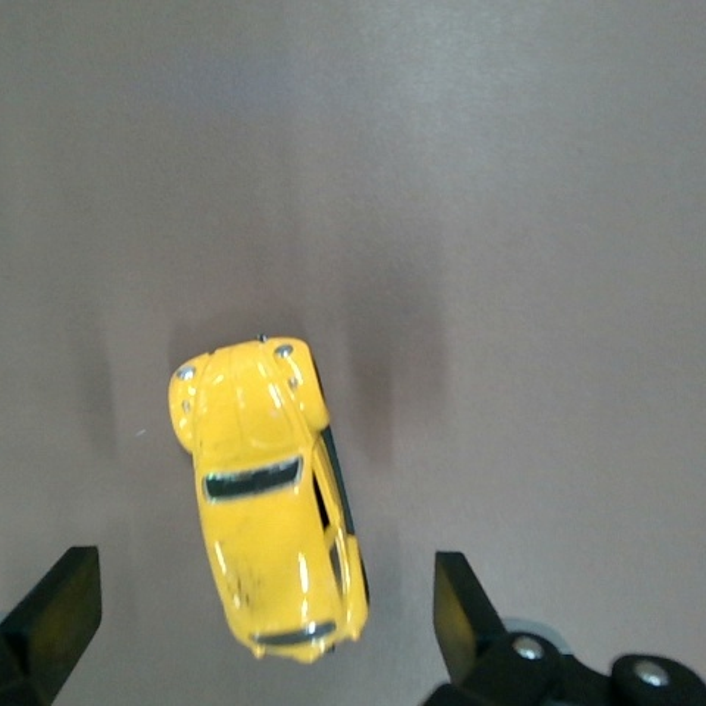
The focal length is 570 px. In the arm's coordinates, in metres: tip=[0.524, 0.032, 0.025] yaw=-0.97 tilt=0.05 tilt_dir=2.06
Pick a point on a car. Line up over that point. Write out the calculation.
Car: pixel (266, 494)
Where the gripper would land: (272, 560)
Offset right in the image ≈ -0.001 m
Offset up in the image ≈ 0.019 m
Image right, in the arm's axes = (cos(yaw), sin(yaw)) = (cos(-0.97), sin(-0.97)) = (0.565, -0.825)
Image up, in the arm's axes = (-sin(yaw), cos(yaw)) = (0.825, 0.565)
Move = offset right * image right + offset up * image up = -0.001 * (0.565, -0.825) + 0.019 * (0.825, 0.565) = (0.015, 0.012) m
New position = tip + move = (0.524, 0.032) + (0.015, 0.012) = (0.539, 0.044) m
Distance to move = sqrt(0.015^2 + 0.012^2) = 0.019 m
Lined up before the move (within 0.02 m)? 0.019 < 0.02, so yes
